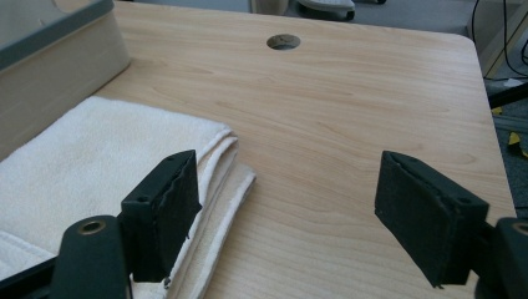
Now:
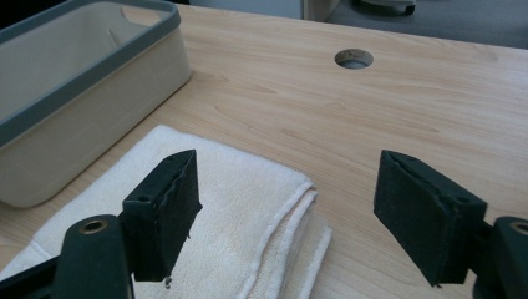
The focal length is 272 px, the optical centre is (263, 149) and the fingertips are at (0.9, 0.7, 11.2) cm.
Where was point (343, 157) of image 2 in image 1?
[270, 120]
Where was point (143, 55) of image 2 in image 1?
[75, 36]
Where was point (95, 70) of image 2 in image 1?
[19, 45]
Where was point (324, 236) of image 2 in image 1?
[247, 177]
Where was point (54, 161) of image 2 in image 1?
out of view
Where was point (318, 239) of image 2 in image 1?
[240, 180]
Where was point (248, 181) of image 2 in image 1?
[174, 132]
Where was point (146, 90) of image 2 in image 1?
[81, 72]
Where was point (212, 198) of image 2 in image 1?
[142, 151]
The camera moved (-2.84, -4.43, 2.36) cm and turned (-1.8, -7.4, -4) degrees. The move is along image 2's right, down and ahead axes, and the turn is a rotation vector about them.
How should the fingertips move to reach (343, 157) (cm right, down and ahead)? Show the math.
In image 1: (270, 120)
Lens distortion: small
With the camera's turn undone = (270, 120) rotated by (1.8, 7.4, 4) degrees = (308, 113)
Shift in y = 113 - 157 = -44 px
Pixels from centre = 113 - 149 = -36 px
Depth = (focal length * move down - pixels from centre * move ahead) / shift = (272 * (-4.43) - (-36) * 2.36) / (-44) = (-1204.96 - (-84.96)) / (-44) = -1120 / (-44) = 25.5 cm
Right of the camera = (x - centre x) * depth / focal length = (343 - 263) * 25.5 / 272 = 7.5 cm
Down from the camera = (y - centre y) * depth / focal length = (157 - 149) * 25.5 / 272 = 0.8 cm
From the fingertips = (right, down, depth) - fingertips = (7.5, 0.8, 25.5) - (0.9, 0.7, 11.2) = (6.6, 0.1, 14.3) cm
Is that point where the fingertips would close? no
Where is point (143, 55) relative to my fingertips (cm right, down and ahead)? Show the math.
In image 1: (75, 36)
Lens distortion: small
With the camera's turn undone = (75, 36) rotated by (1.8, 7.4, 4) degrees = (129, 24)
Shift in y = 24 - 55 = -31 px
Pixels from centre = 24 - 149 = -125 px
Depth = (focal length * move down - pixels from centre * move ahead) / shift = (272 * (-4.43) - (-125) * 2.36) / (-31) = (-1204.96 - (-295)) / (-31) = -909.96 / (-31) = 29.4 cm
Right of the camera: about -13.1 cm
Down from the camera: about -10.3 cm
From the fingertips = (right, down, depth) - fingertips = (-13.1, -10.3, 29.4) - (0.9, 0.7, 11.2) = (-14.0, -11.0, 18.2) cm
Is that point where the fingertips would close? no
